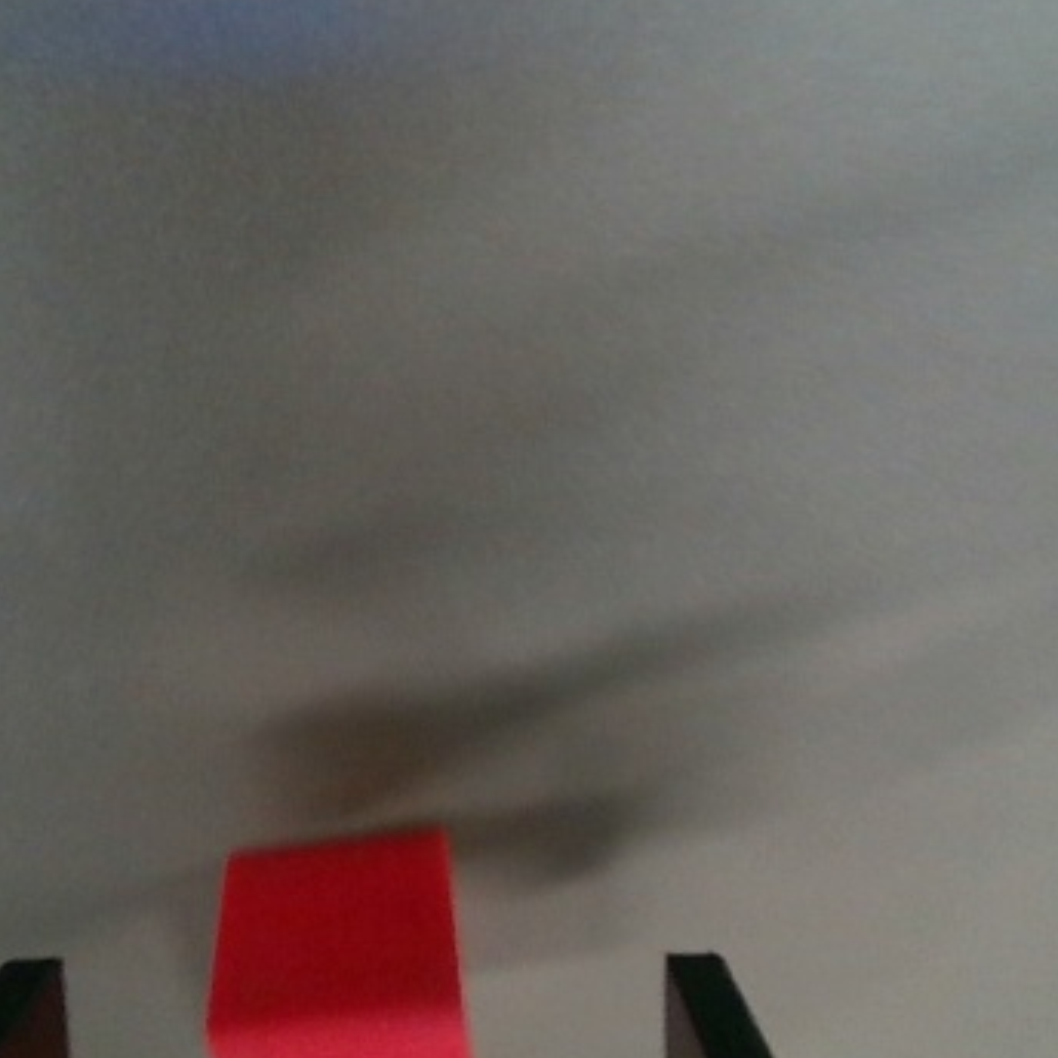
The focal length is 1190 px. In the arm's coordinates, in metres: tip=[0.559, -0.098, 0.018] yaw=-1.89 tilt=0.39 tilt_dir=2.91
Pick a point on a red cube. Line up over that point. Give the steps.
Red cube: at (336, 1034)
Where the gripper would land: (365, 988)
Gap right in the image ~ -0.004 m
Gap up in the image ~ -0.001 m
Image right, in the arm's axes = (cos(yaw), sin(yaw)) = (cos(-1.89), sin(-1.89)) = (-0.314, -0.949)
Image up, in the arm's axes = (-sin(yaw), cos(yaw)) = (0.949, -0.314)
Move = gap right * image right + gap up * image up = -0.004 * (-0.314, -0.949) + (-0.001) * (0.949, -0.314) = (0.000, 0.004) m
Goal = tip + move = (0.559, -0.098) + (0.000, 0.004) = (0.559, -0.094) m
Distance to move = sqrt(0.000**2 + 0.004**2) = 0.004 m
Lined up before the move (within 0.02 m)? 0.004 < 0.02, so yes
